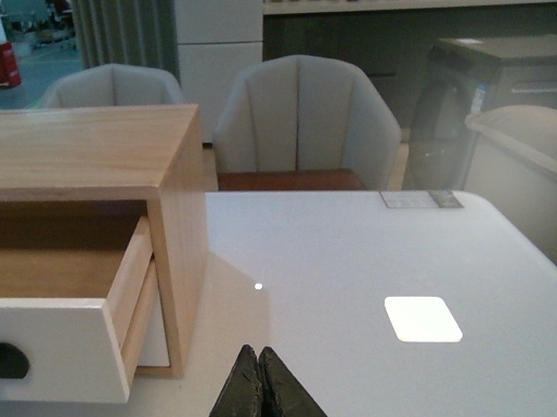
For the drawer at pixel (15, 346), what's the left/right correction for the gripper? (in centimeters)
12.7 cm left
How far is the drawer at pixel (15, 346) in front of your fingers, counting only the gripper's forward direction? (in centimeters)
11.5 cm
